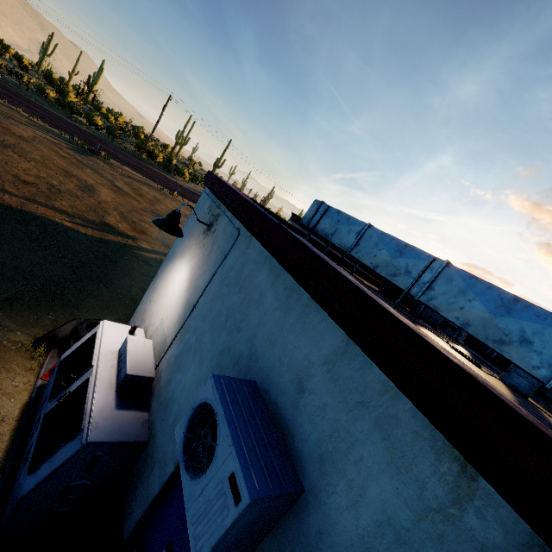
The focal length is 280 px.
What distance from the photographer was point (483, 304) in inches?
81.8

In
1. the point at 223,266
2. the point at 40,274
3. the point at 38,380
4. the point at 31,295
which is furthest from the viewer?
the point at 40,274

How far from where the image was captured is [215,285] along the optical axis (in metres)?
3.28

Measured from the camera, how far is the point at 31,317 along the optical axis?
5625mm

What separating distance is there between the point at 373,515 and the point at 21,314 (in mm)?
7068

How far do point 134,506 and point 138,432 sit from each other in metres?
0.68

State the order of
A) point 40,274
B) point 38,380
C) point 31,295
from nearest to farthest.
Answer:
point 38,380 < point 31,295 < point 40,274

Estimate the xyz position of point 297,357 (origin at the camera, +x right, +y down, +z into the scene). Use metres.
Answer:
(0.15, 0.57, 1.92)

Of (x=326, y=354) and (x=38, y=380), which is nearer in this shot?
(x=326, y=354)

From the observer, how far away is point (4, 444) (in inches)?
142

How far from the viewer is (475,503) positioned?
1022mm

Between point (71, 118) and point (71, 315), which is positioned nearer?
point (71, 315)

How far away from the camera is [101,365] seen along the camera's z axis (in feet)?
11.6

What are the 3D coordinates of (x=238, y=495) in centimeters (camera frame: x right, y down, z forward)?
(-18, 105, 132)

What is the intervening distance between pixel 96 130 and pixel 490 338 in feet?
129

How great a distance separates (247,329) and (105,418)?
1.99 m

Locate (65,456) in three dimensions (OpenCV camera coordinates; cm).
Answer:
(-208, 179, 273)

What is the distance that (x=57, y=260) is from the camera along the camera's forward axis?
7824mm

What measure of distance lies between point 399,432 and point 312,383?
58cm

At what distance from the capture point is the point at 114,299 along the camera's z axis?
25.3 ft

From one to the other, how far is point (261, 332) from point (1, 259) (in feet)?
25.5

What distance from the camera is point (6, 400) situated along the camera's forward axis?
405cm

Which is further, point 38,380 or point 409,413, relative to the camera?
point 38,380
